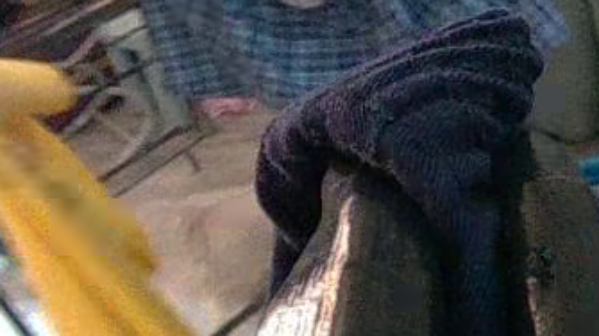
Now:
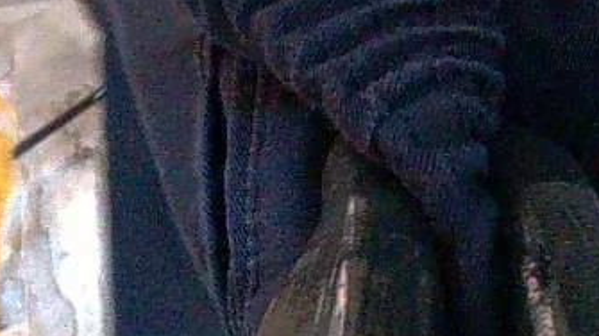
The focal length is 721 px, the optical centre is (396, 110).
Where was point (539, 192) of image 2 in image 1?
on the gripper
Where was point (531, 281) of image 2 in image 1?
on the gripper
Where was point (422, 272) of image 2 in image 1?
on the gripper
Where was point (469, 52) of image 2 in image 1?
on the gripper
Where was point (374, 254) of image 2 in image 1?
on the gripper
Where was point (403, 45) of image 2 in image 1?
moved
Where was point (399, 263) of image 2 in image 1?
on the gripper
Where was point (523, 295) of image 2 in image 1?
on the gripper
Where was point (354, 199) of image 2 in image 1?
on the gripper
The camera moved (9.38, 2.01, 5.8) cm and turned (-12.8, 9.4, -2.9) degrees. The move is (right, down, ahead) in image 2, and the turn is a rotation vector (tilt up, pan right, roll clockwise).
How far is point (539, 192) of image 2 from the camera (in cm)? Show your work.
Match in image 1: it moves with the camera, so can't triangulate
Depth ≈ 6.9 cm
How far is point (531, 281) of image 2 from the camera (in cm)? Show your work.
Match in image 1: it moves with the camera, so can't triangulate
Depth ≈ 6.1 cm
